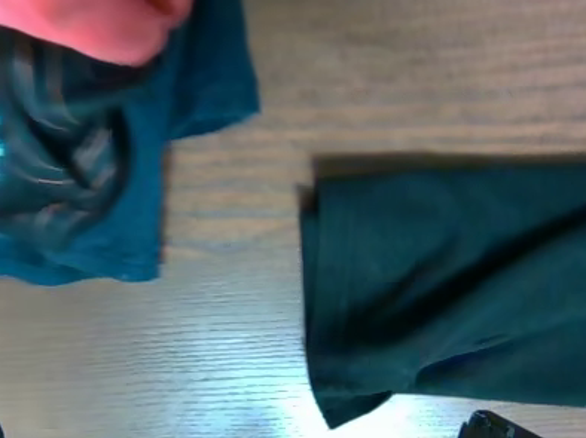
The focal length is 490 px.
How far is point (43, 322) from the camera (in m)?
0.296
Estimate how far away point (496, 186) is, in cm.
25.7
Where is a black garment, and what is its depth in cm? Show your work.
Location: (504, 276)
Opposite edges: (502, 165), (509, 399)
Apparent size = √((509 − 502)² + (399 − 165)²) = 234 px
Real size ≈ 13.2 cm
Depth = focal length × real size ÷ apparent size = 490 × 13.2 ÷ 234 = 27.6 cm
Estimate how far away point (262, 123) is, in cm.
26.4
